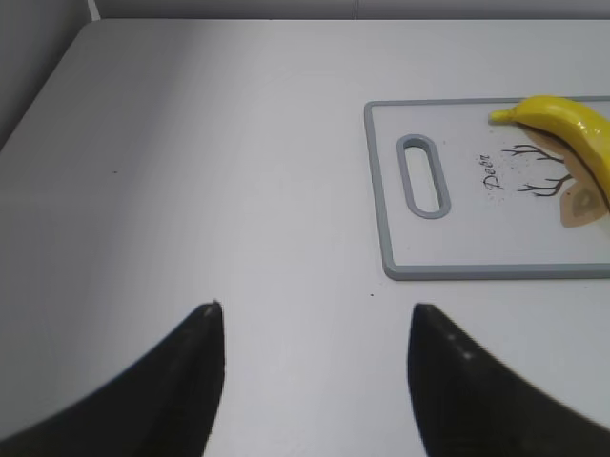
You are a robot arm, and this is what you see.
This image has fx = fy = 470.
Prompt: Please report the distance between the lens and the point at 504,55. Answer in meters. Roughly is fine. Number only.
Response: 0.58

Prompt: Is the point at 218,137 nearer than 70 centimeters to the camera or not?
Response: yes

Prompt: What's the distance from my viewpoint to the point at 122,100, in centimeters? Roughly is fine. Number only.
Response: 54

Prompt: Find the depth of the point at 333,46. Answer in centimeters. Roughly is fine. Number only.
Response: 61

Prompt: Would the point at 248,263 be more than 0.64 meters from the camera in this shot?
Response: no

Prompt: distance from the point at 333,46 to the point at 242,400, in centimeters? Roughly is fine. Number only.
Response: 45

